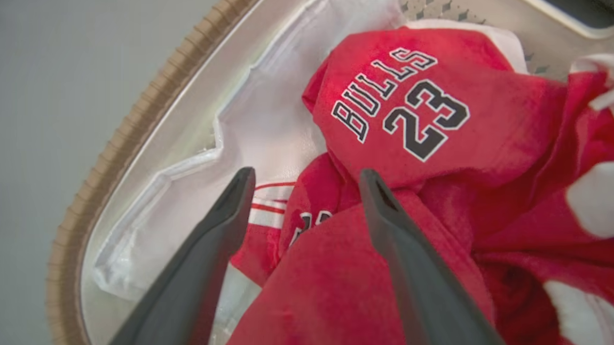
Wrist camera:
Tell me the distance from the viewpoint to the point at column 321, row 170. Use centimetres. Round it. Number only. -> 16
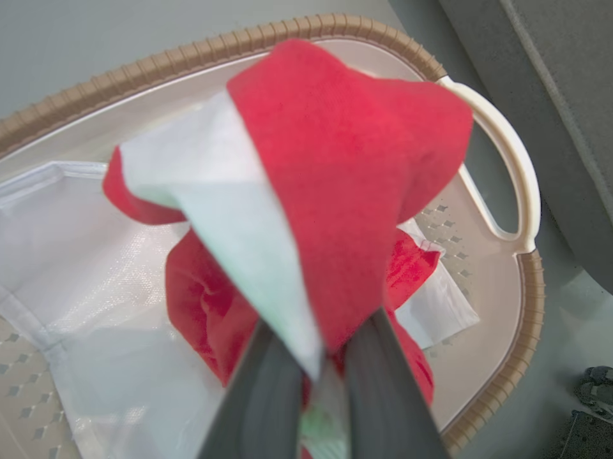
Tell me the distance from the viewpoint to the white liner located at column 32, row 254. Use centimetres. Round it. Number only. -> 16
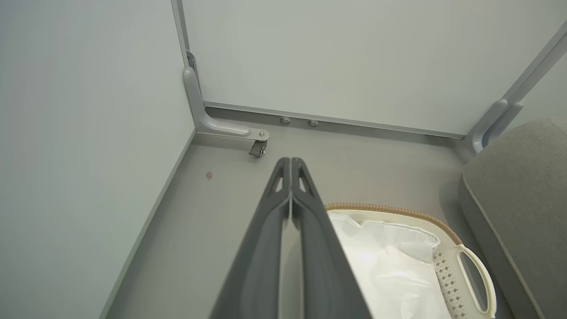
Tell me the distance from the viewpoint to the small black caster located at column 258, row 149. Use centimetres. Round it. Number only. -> 62
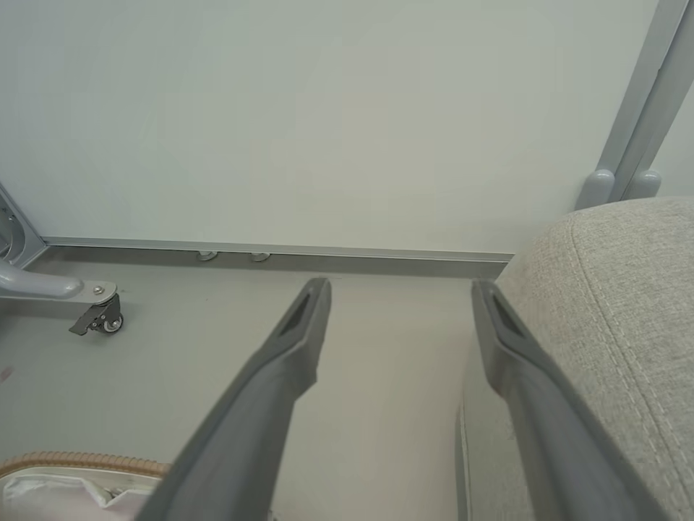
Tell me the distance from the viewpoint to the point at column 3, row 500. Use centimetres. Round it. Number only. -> 31
